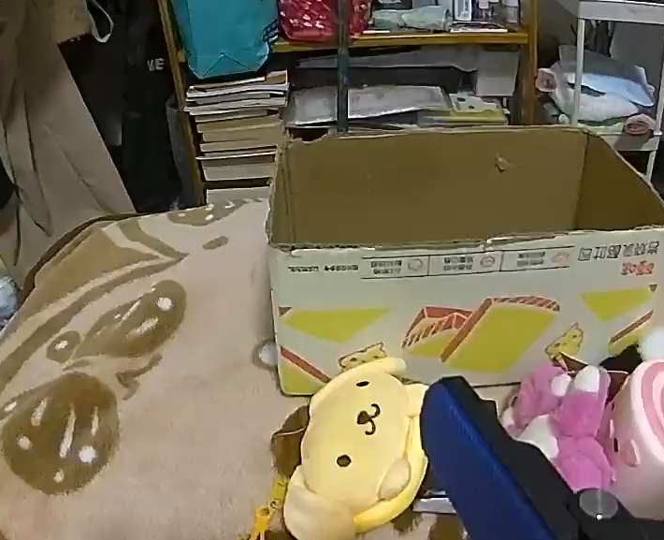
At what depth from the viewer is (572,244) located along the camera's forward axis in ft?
0.963

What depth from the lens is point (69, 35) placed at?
902 mm

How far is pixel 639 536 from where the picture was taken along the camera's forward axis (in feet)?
0.222

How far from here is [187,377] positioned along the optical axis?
1.220 feet

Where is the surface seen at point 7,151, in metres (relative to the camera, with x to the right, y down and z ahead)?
(-0.584, -0.214, 0.916)

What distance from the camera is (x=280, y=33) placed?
3.239 feet

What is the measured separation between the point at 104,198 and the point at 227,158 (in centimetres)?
25.6

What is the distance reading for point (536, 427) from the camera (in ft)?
0.943

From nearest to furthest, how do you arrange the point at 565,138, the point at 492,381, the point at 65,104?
1. the point at 492,381
2. the point at 565,138
3. the point at 65,104

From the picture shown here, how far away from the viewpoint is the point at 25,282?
1.038 metres

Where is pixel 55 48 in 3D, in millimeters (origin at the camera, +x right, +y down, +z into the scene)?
(-477, -394, 881)

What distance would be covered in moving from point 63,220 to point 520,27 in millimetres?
974

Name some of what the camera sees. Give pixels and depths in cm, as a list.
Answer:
- pink swirl plush [662,435]: 24.1 cm
- pink fuzzy toy [569,416]: 26.9 cm
- yellow dog plush [353,454]: 26.9 cm
- wooden shelf [429,38]: 98.2 cm
- open cardboard box [466,255]: 29.5 cm

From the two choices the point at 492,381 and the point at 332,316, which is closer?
the point at 332,316

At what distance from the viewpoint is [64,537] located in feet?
0.930

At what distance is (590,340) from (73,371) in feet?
1.145

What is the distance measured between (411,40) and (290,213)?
70.3cm

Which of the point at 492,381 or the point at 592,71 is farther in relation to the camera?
the point at 592,71
